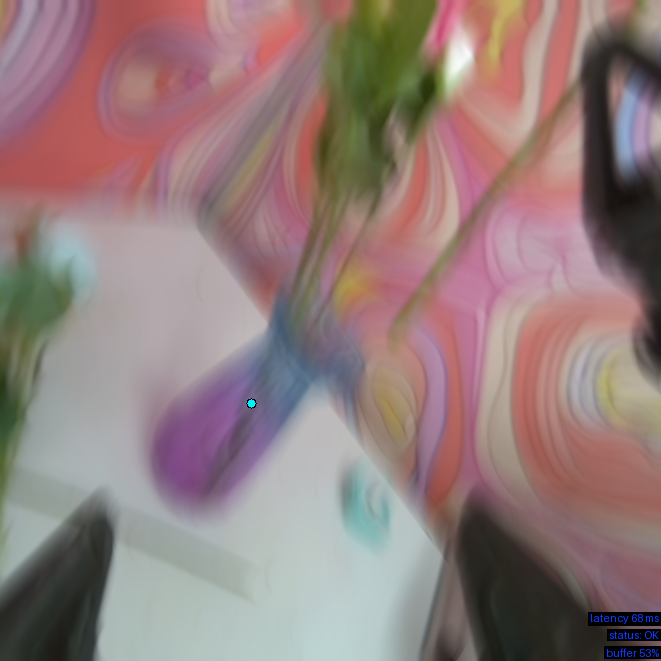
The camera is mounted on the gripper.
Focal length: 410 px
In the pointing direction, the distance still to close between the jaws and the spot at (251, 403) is 0.220 meters.
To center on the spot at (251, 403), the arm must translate left.
